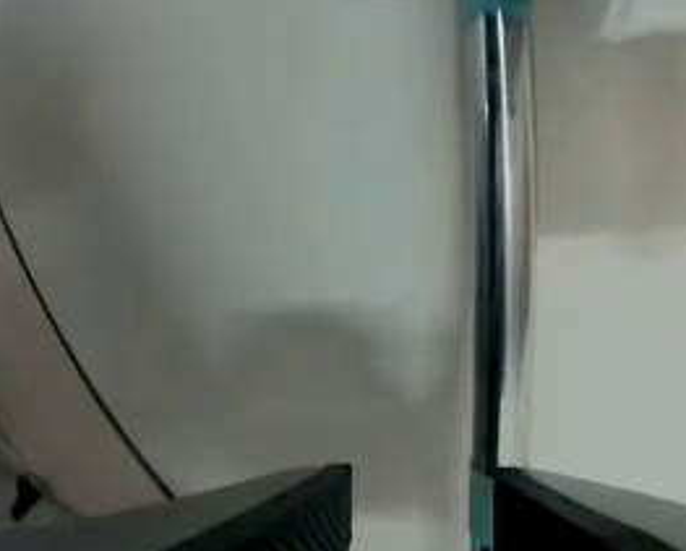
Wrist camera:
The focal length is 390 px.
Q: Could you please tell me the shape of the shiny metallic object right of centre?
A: A long, straight bar
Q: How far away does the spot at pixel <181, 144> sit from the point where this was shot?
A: Estimated at 24.1 centimeters.
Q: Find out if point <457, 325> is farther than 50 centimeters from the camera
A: no
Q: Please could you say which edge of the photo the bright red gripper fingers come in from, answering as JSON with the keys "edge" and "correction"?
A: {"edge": "bottom", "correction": "The gripper fingers are black and grey, not bright red."}
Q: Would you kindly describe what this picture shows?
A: A close view of a smooth, pale grey-white surface with a shiny metal bar that has teal ends, a thin dark curved line at the left, and dark gripper fingers at the bottom.
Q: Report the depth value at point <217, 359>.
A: Depth: 33.2 centimeters.
